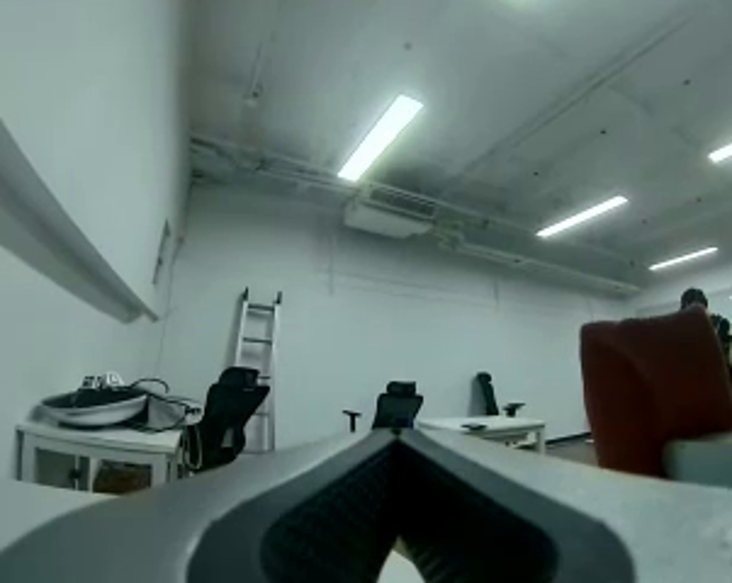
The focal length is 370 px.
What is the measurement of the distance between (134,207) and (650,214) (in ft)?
21.60

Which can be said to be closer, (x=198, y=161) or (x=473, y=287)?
(x=198, y=161)

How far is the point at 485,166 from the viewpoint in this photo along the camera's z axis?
11.995ft

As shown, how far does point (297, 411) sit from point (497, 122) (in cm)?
339.5

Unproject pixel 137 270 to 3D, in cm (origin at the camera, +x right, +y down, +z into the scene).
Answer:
(-145.5, -10.4, 215.2)

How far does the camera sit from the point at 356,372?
3.95 metres

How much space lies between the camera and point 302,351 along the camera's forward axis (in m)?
3.79

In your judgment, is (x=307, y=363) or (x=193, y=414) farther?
(x=307, y=363)

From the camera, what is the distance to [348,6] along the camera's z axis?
195.7 cm

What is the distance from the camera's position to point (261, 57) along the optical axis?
212.0 centimetres

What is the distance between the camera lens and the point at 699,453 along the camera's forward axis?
0.420 feet

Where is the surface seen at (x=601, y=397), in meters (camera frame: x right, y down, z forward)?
(0.121, 0.058, 0.169)

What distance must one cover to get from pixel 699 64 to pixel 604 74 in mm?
1013

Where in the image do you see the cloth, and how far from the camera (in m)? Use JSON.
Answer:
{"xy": [660, 387], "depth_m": 0.146}

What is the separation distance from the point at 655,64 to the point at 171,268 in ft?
15.86

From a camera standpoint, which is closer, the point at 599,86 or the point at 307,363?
the point at 599,86

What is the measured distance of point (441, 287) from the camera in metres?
4.68

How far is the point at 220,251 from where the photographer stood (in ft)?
12.12
